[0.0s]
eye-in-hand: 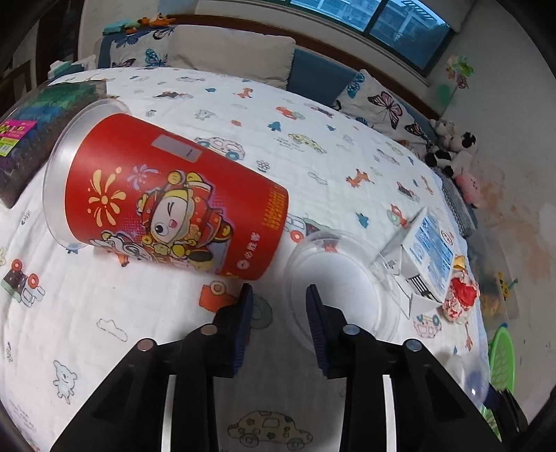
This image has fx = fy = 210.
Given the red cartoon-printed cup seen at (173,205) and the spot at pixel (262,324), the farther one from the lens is the spot at pixel (262,324).
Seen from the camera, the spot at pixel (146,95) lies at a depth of 21.5cm.
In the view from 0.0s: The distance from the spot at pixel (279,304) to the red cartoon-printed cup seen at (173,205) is 8.8cm.
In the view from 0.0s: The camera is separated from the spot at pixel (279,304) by 13.1cm.
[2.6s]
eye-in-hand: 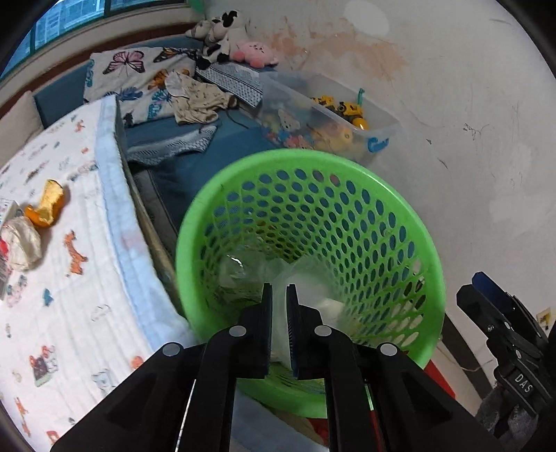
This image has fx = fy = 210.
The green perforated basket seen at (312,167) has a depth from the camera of 25.1cm.
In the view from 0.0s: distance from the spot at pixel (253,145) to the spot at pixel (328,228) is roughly 11.6cm
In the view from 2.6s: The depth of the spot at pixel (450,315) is 73.0cm.
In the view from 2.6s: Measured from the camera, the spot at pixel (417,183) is 65.8cm away.
